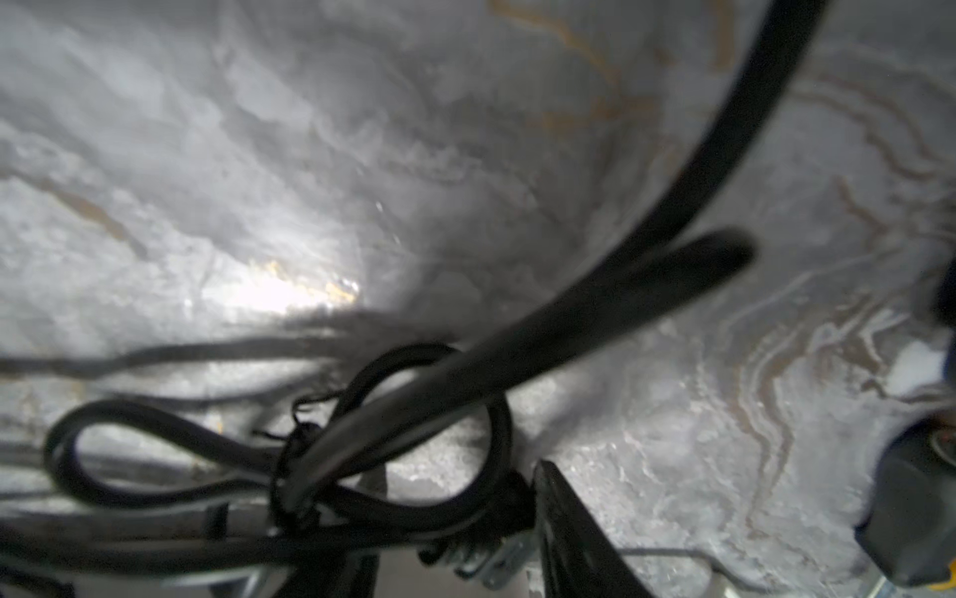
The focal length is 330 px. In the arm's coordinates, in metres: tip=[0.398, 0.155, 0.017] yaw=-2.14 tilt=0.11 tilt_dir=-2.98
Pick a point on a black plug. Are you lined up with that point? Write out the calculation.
Black plug: pixel (481, 549)
Going straight down, the gripper lands at: (463, 457)
Gap right in the image ≈ 0.004 m
Gap up in the image ≈ -0.010 m
Image right, in the arm's axes = (cos(yaw), sin(yaw)) = (cos(-2.14), sin(-2.14)) = (-0.539, -0.842)
Image up, in the arm's axes = (-sin(yaw), cos(yaw)) = (0.842, -0.539)
Move = gap right × image right + gap up × image up = 0.004 × (-0.539, -0.842) + (-0.010) × (0.842, -0.539) = (-0.011, 0.002) m
Goal = tip + move = (0.398, 0.155) + (-0.011, 0.002) = (0.387, 0.157) m
Distance to move = √((-0.011)² + 0.002²) = 0.011 m
Lined up (within 0.02 m)? 0.011 < 0.02, so yes
